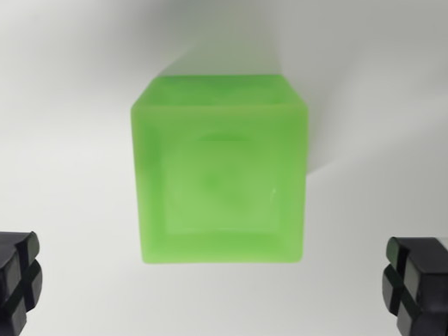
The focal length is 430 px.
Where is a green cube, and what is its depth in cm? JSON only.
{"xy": [219, 140], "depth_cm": 13.4}
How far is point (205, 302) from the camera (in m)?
0.21
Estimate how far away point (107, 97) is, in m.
0.18
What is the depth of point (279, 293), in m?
0.21
